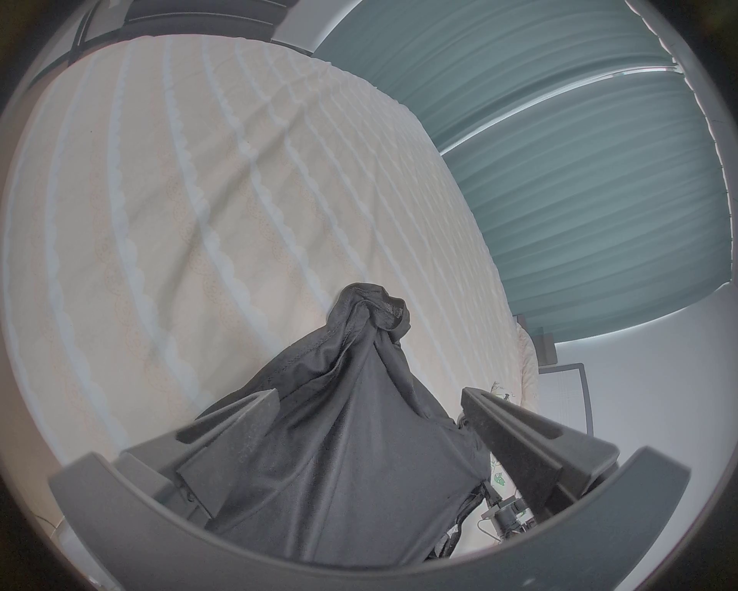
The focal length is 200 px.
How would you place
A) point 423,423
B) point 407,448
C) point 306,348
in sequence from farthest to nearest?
point 423,423
point 407,448
point 306,348

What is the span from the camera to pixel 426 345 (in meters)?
0.341

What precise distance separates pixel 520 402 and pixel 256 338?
117.3 cm

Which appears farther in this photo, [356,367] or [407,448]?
[407,448]

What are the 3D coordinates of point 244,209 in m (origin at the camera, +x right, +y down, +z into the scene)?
(-0.127, -0.089, 0.176)

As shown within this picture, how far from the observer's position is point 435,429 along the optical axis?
295 millimetres

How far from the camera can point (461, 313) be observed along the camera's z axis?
1.612ft

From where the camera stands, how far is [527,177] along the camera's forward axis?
0.953 m

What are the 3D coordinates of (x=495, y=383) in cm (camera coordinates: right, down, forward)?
(44.5, 30.6, 59.1)

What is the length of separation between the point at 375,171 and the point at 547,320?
1857 millimetres

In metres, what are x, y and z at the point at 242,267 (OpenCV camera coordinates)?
(-0.116, -0.025, 0.165)

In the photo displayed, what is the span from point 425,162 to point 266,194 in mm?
684

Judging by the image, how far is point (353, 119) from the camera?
0.380 m

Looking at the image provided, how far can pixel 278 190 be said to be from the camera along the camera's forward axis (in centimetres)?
20.9

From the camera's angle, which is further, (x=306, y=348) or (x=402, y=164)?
(x=402, y=164)

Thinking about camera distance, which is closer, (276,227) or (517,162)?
(276,227)

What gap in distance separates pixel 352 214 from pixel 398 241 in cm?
10.9

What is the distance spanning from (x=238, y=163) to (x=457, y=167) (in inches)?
57.42

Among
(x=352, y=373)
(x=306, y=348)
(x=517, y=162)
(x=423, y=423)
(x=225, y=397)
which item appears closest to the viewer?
(x=225, y=397)

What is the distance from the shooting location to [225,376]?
13.4cm

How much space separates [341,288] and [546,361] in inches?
70.60

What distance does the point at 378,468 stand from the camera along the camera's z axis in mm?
201

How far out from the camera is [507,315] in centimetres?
97.7
